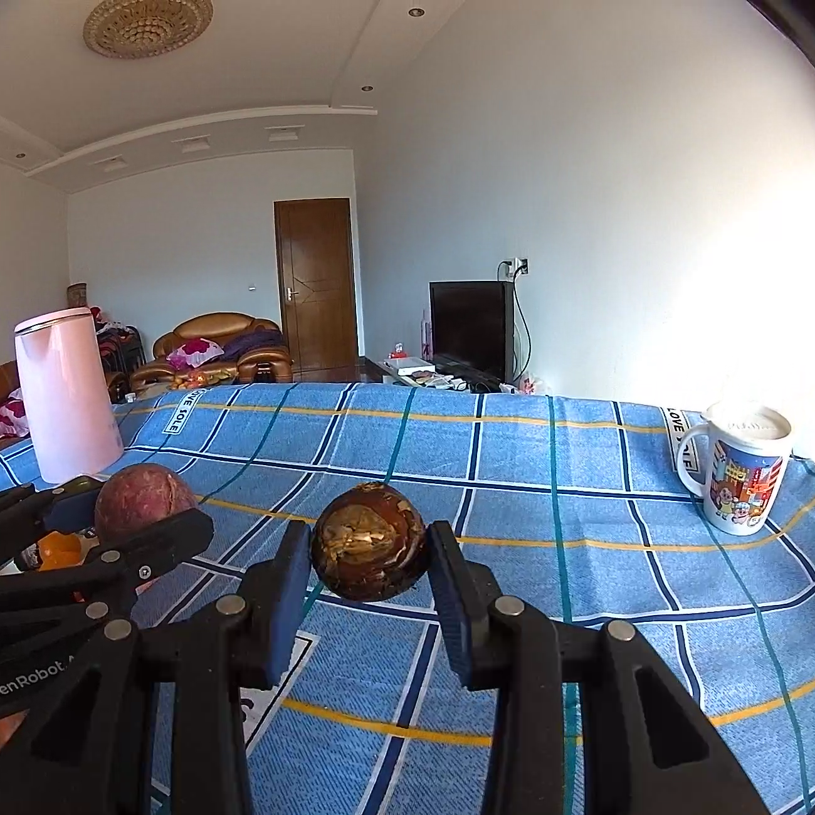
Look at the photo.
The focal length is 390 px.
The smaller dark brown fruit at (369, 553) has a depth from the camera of 0.106 metres.
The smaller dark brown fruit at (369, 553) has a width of 0.036 metres.
